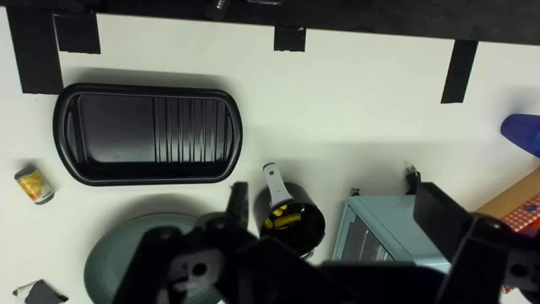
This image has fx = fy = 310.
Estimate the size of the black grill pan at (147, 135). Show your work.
Actual size ~ 25.7 cm
Edges: (53, 132), (241, 142)
Size in the image = sqrt((241 - 53)**2 + (142 - 132)**2) = 188 px
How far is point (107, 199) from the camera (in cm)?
50.0
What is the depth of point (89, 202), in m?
0.494
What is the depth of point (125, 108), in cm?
44.7
